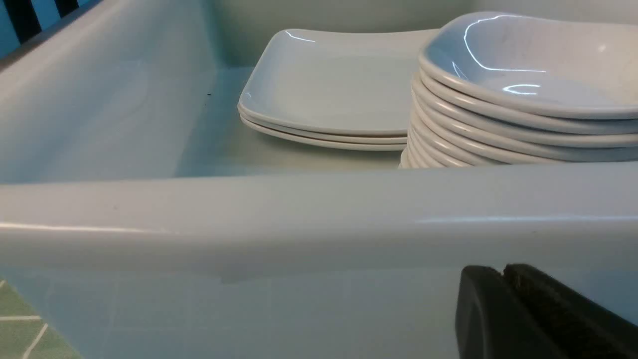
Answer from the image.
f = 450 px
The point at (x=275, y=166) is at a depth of 410 mm.
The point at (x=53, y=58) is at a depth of 255 mm.
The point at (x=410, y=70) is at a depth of 500 mm.
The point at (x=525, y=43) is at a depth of 255 mm.
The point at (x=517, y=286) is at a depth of 102 mm.
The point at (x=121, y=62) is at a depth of 328 mm.
